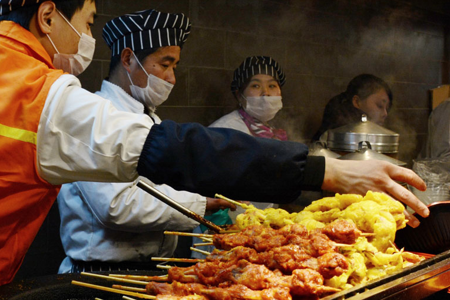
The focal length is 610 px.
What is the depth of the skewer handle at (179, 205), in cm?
252.7
